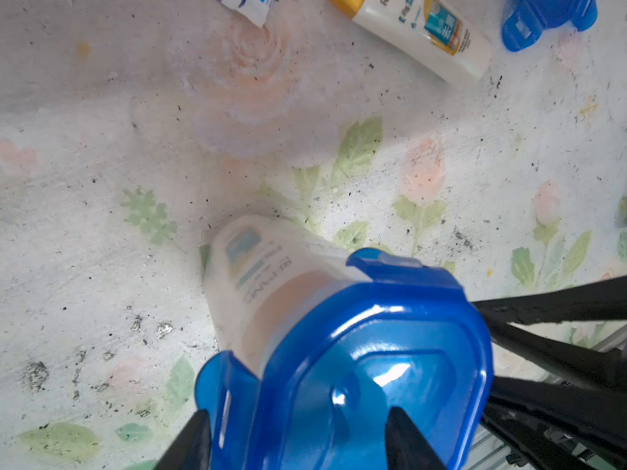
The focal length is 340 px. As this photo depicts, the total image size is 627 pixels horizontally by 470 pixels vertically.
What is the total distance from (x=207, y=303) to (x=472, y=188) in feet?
0.763

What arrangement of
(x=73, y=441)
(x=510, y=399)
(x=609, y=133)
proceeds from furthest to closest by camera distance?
(x=609, y=133) → (x=73, y=441) → (x=510, y=399)

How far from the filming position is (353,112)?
9.29 inches

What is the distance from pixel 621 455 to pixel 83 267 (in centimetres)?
23.7

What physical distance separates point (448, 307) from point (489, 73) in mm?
246

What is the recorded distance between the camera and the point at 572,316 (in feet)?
0.452

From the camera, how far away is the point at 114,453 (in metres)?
0.218

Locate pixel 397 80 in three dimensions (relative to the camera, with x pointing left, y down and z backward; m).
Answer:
(-0.059, -0.103, -0.245)

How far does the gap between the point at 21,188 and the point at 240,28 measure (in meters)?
0.141

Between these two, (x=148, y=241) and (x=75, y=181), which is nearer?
(x=75, y=181)

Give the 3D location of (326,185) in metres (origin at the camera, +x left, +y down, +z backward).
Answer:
(-0.008, -0.032, -0.239)

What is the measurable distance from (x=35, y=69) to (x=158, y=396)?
0.188m

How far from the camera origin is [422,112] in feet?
0.852

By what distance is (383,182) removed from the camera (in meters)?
0.258

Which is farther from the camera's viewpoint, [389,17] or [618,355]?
[389,17]

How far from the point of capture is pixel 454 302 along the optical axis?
0.343 feet

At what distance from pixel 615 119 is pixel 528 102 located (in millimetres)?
134

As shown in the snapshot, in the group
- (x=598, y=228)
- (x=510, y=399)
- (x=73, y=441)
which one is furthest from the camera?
(x=598, y=228)

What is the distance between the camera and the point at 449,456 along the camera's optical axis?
118mm

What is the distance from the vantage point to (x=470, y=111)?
27.9 centimetres

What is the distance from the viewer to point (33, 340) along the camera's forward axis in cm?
18.5

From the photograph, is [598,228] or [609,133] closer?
[609,133]

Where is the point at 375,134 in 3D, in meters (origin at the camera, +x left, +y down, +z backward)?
(-0.044, -0.068, -0.247)
